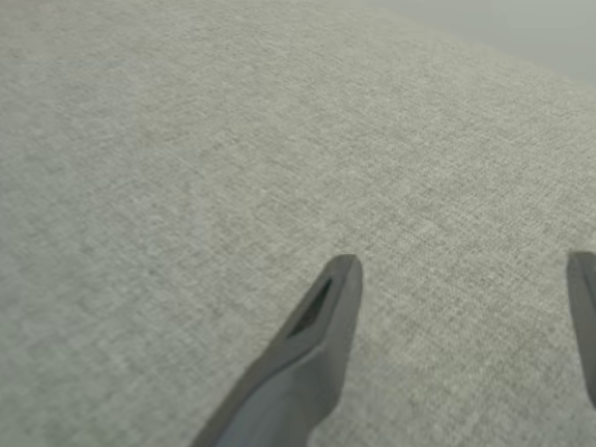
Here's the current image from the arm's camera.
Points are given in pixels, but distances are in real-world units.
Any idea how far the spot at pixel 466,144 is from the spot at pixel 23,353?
My estimate is 14.2 centimetres.
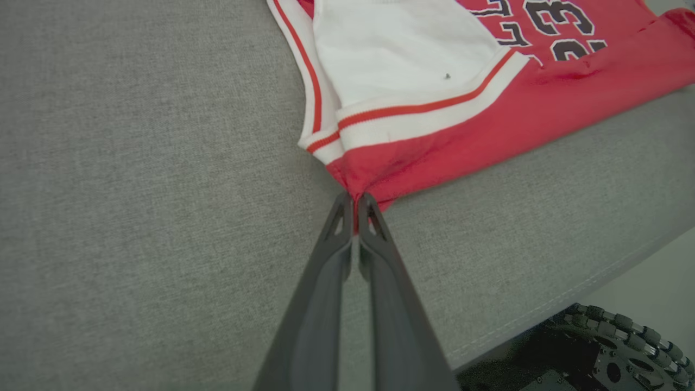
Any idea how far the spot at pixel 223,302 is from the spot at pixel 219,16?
My estimate is 17.2 centimetres.
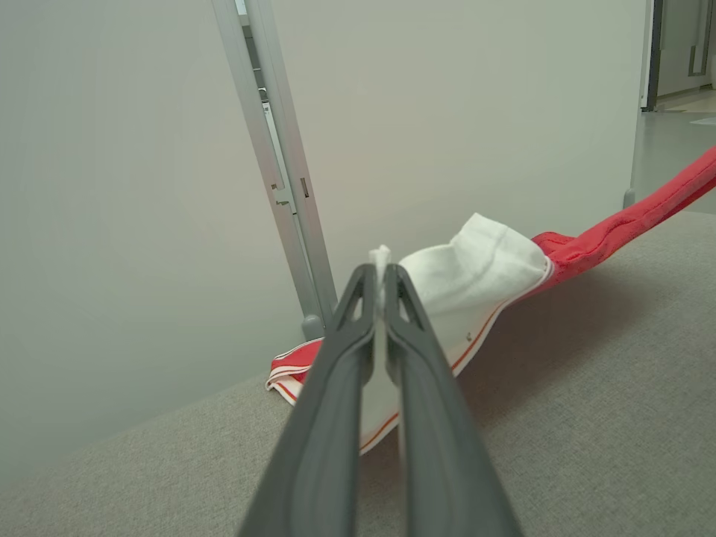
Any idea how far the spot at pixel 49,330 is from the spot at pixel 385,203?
My estimate is 59.5 centimetres.
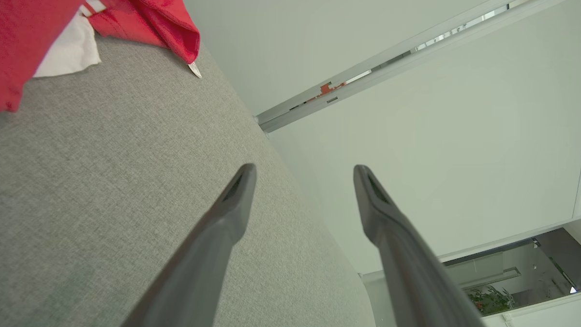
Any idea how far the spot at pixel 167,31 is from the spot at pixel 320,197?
My estimate is 79.7 centimetres.
